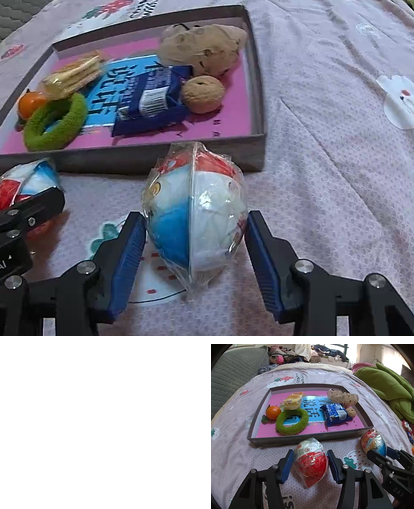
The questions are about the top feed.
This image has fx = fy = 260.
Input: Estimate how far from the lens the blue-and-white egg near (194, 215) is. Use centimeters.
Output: Approximately 10 cm.
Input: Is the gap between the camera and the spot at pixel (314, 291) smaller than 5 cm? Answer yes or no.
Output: No
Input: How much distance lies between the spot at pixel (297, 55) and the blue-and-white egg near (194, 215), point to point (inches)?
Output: Just about 9 in.
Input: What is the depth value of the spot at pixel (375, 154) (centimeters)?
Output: Roughly 16 cm.
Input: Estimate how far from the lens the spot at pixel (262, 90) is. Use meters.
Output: It's about 0.17 m away.
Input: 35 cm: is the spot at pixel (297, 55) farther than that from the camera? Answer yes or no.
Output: No
